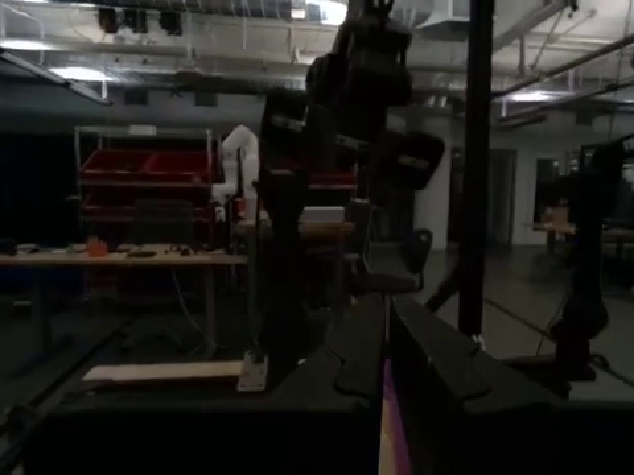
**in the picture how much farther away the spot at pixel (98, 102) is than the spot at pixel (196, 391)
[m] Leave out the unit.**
4.34

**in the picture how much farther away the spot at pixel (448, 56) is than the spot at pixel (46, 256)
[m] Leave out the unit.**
1.43

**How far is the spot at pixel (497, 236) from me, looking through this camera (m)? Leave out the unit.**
4.97

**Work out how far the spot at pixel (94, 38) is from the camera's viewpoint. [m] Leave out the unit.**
4.61

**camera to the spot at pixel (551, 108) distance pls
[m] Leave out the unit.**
5.00

